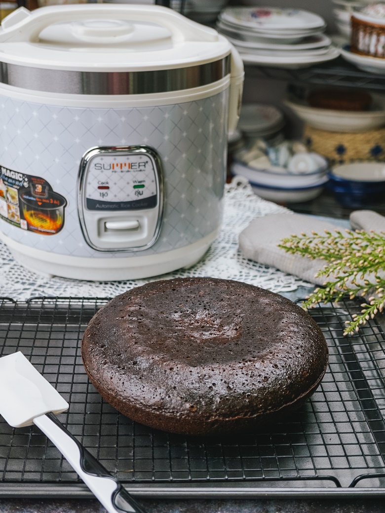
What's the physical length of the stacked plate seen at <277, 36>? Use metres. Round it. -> approx. 0.2 m
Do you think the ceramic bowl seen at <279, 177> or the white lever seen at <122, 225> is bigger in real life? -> the ceramic bowl
